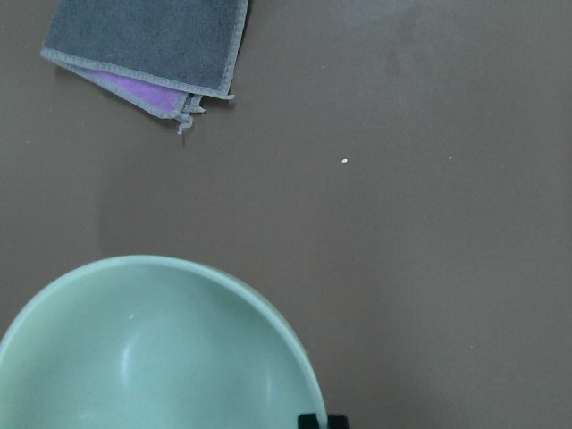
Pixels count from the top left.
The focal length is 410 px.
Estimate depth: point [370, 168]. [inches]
10.0in
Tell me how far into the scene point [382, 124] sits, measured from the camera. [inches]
10.0in
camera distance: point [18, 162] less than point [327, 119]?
no
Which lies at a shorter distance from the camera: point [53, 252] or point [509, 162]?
point [509, 162]
